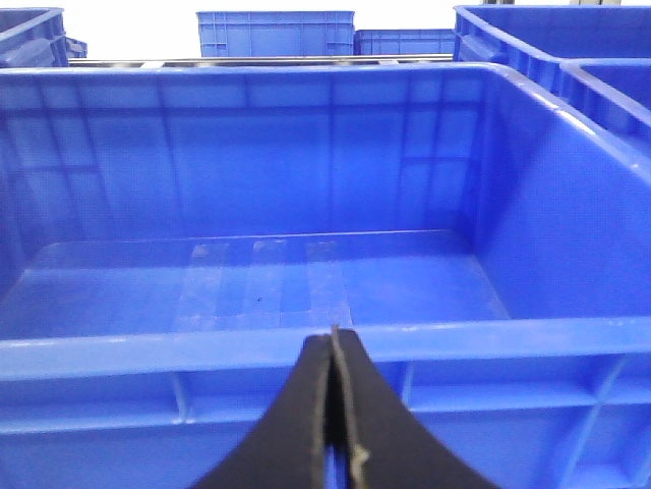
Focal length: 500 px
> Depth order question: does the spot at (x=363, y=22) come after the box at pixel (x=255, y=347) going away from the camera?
Yes
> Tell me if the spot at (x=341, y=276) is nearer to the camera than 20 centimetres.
No
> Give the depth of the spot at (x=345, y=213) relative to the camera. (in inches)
18.7 inches from the camera.
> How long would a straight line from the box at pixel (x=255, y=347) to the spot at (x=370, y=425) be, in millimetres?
Roughly 74 millimetres.
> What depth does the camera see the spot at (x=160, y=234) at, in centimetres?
47.3 centimetres.
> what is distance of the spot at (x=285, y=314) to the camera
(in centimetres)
The depth is 39.7 centimetres.
